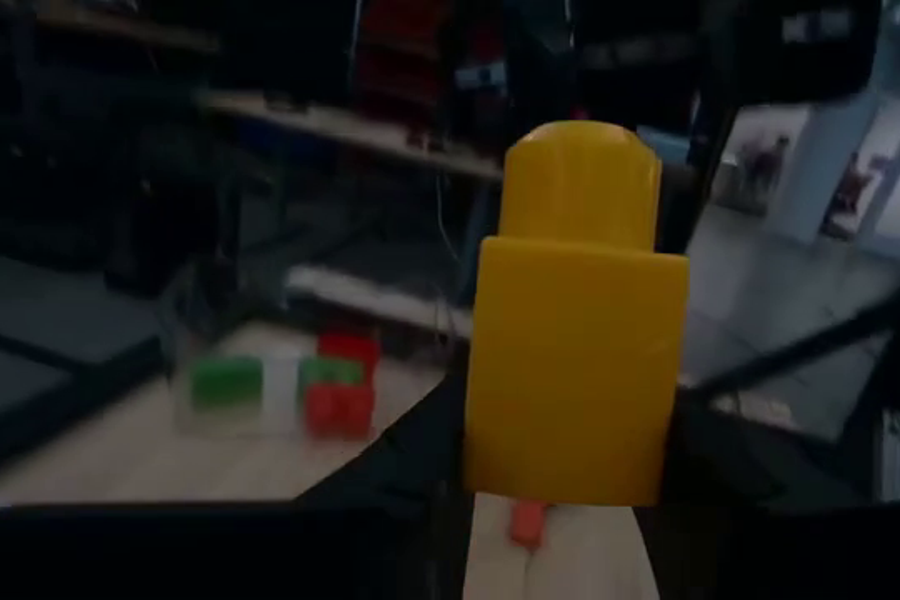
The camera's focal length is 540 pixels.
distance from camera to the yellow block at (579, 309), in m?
0.079 m
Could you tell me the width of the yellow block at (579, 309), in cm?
3.0 cm
